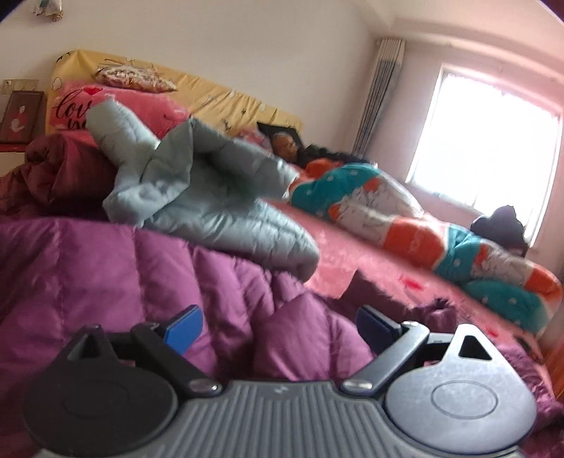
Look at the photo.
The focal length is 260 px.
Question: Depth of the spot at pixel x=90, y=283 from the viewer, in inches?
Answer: 4.2 in

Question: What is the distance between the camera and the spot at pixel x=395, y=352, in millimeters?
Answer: 75 mm

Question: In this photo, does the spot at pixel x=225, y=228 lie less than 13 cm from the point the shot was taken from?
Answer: no

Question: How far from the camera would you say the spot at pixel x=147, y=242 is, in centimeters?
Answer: 15.8 cm

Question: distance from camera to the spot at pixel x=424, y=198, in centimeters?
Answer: 201.1 cm

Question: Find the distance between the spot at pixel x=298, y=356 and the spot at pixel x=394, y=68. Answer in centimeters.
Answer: 279.1 cm

